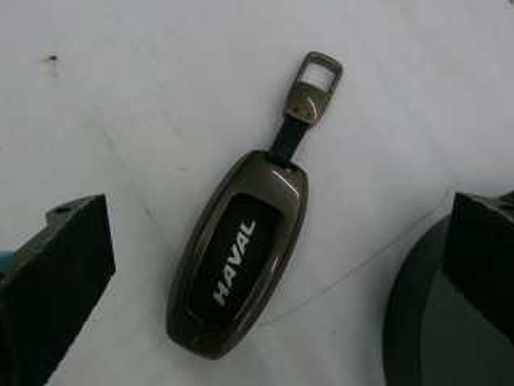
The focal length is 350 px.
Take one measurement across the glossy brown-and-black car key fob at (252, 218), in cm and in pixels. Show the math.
Actual size ≈ 15.2 cm
Endpoints: (192, 350), (328, 56)
Size in pixels = √((328 - 192)² + (350 - 56)²) = 324 px
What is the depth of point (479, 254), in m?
0.08
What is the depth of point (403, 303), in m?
0.15
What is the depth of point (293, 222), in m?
0.15
